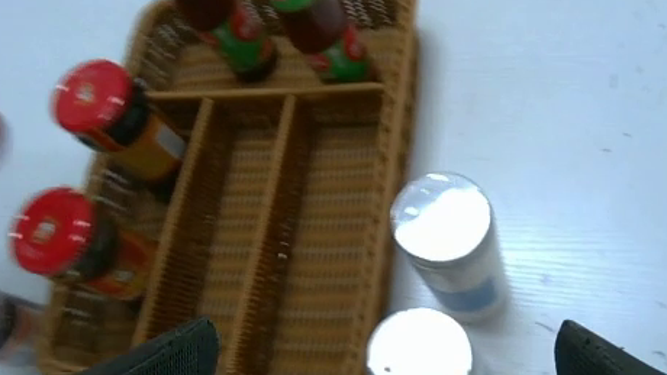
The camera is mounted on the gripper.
Seen from the camera, the wicker tray located at (273, 236) lies at a depth of 18.6 inches.
The wicker tray located at (273, 236) and the red-lidded jar located at (67, 239) are 5.9 inches apart.
For the red-lidded jar located at (67, 239), the width is 2.4 inches.
